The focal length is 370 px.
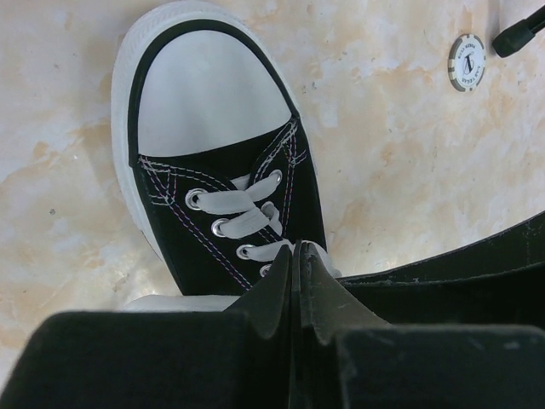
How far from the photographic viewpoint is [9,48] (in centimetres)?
14.3

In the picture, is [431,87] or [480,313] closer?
[480,313]

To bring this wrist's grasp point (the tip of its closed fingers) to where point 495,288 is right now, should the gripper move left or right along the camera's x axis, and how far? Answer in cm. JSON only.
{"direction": "right", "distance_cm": 6.6}

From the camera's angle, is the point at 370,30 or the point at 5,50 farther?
the point at 370,30

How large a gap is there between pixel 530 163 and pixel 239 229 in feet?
1.056

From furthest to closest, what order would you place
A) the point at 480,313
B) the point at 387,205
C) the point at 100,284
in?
the point at 387,205 → the point at 100,284 → the point at 480,313

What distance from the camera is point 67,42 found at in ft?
0.496

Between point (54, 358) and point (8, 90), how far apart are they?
0.151 metres

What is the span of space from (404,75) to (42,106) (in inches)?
8.01

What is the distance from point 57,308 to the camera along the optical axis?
0.171 metres

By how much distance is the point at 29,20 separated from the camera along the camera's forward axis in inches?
5.68

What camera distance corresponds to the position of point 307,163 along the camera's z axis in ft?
0.601

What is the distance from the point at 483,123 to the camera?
0.287 metres

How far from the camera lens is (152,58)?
0.435 ft

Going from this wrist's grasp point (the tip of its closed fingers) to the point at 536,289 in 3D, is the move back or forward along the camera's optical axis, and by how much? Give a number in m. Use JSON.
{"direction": "back", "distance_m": 0.036}

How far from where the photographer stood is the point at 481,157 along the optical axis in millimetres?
295

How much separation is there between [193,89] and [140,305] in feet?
0.352

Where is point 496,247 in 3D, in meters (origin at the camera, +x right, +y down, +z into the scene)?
(0.079, 0.015, 0.124)

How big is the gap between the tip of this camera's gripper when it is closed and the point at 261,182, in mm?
35

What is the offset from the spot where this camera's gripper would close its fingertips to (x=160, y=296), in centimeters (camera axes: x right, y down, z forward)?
(-6.6, 2.6, 3.9)

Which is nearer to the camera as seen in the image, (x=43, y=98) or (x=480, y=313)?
(x=480, y=313)

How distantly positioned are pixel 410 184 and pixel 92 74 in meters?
0.207

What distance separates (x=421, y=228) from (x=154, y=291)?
0.650 feet

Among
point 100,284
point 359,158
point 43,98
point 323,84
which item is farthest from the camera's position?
point 359,158

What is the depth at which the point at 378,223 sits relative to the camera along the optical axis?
0.255m

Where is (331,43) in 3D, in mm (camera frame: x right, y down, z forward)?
(34, -92, 206)

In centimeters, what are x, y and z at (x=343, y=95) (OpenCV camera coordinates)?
(4.3, -6.5, 21.8)
